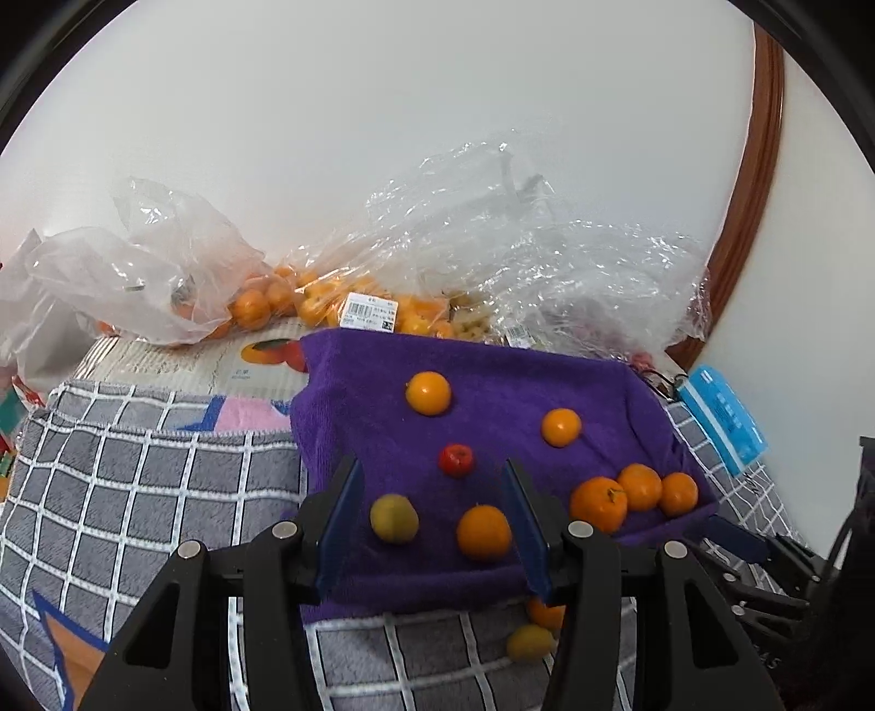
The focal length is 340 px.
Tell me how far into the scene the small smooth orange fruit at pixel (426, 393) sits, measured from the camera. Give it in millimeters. 253 millimeters.
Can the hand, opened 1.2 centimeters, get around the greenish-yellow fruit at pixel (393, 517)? No.
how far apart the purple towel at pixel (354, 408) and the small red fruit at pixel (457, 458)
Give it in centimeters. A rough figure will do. 8 centimeters.
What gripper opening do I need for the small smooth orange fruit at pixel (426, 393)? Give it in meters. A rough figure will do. 0.04 meters.
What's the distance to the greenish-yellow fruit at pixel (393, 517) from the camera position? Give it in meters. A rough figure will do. 0.17 meters.
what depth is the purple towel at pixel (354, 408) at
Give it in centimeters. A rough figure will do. 23 centimeters.
